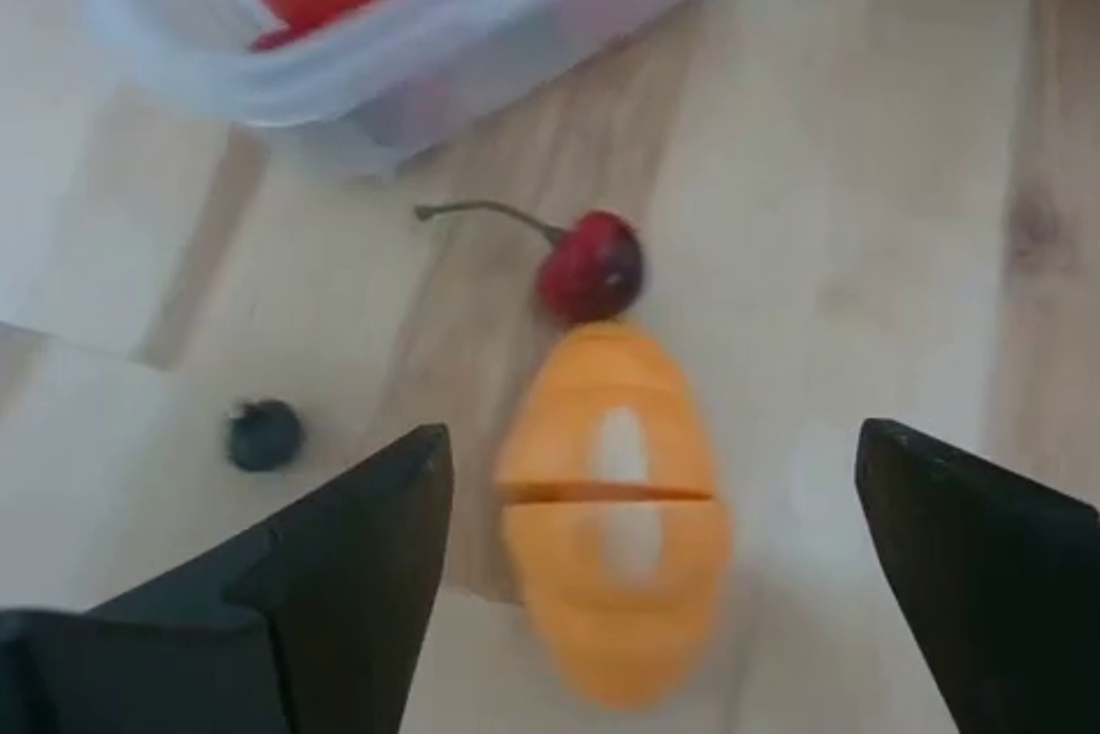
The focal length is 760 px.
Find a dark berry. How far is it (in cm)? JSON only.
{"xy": [263, 433], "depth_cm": 15.1}
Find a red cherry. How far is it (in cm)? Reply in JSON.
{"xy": [595, 265], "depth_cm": 16.2}
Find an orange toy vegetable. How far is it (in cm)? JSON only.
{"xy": [611, 507], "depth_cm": 12.6}
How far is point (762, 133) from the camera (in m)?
0.19
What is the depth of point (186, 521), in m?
0.15
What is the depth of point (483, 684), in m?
0.15
